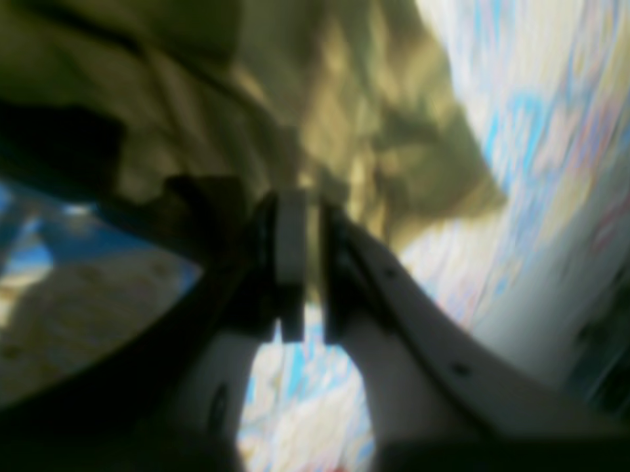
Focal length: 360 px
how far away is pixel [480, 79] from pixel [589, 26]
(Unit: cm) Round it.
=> 15cm
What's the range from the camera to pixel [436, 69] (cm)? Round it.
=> 25cm
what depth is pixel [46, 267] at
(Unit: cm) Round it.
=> 16cm
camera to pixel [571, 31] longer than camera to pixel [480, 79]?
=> Yep
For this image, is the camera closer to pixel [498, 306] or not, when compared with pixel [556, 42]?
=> Nope
